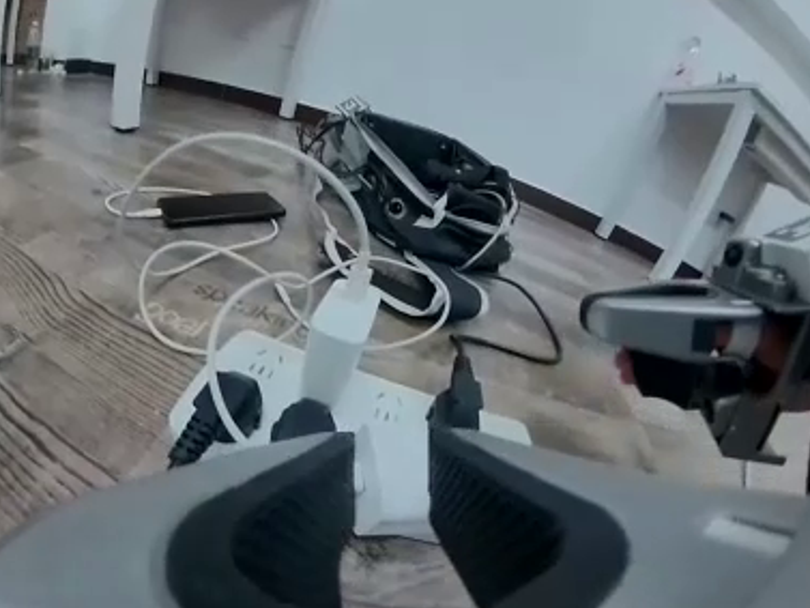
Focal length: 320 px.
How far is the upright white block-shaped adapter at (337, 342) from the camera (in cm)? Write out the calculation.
Actual size ~ 2.7 cm
Edge pixels: (310, 332), (362, 351)
Apparent size = sqrt((362 - 310)**2 + (351 - 332)**2) = 55 px
Distance from the camera = focal length * actual size / apparent size = 320 * 2.7 / 55 = 15.7 cm
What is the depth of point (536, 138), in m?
1.328
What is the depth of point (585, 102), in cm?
121.0
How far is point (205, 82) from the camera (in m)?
1.435
